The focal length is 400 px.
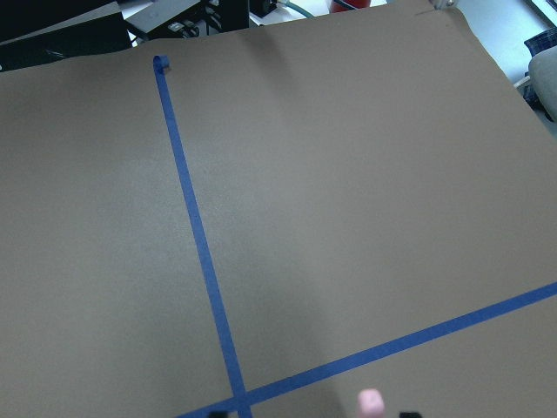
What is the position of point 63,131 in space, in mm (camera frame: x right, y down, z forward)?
(-223, -79, 414)

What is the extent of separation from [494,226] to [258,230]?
0.753ft

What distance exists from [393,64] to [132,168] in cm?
32.5

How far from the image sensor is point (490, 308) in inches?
13.88

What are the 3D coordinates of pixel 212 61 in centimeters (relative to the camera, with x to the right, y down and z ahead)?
(-7.8, -17.2, 47.2)

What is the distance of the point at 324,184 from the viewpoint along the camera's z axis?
0.402 metres

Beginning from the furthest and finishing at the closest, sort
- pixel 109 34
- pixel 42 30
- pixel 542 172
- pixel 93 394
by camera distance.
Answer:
pixel 109 34, pixel 42 30, pixel 542 172, pixel 93 394

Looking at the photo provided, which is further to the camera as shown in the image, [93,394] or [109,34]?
[109,34]

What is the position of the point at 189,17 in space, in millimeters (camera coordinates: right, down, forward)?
(-130, -274, 580)

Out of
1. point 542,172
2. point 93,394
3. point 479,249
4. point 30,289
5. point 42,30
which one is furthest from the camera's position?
point 42,30

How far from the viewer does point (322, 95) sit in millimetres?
456

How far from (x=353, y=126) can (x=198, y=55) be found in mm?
202

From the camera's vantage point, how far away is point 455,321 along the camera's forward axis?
0.346 metres

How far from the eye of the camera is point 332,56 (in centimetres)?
48.7

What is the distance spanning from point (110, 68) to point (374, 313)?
0.388 m

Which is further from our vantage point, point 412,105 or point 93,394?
point 412,105

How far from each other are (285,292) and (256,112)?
0.201 m

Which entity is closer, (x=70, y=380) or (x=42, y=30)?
(x=70, y=380)

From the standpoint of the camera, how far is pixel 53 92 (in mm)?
437

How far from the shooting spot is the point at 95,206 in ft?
1.235

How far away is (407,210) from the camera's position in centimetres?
39.3

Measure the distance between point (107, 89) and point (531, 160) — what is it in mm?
466

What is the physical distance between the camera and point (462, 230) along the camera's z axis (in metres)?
0.387
